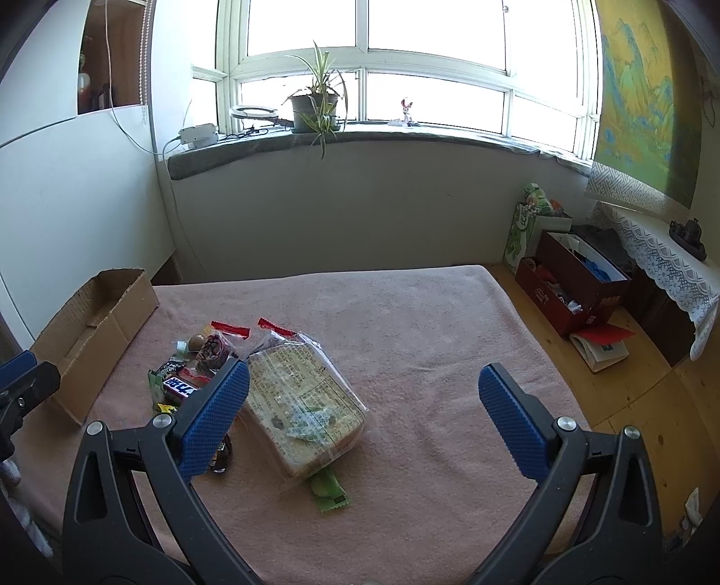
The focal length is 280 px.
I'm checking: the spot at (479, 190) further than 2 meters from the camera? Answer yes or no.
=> No
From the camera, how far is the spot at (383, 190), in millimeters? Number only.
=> 768
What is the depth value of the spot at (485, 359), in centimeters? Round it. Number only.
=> 28
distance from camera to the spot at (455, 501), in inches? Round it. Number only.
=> 6
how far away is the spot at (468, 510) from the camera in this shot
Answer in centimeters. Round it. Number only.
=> 15
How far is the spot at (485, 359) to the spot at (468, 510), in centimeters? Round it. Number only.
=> 17
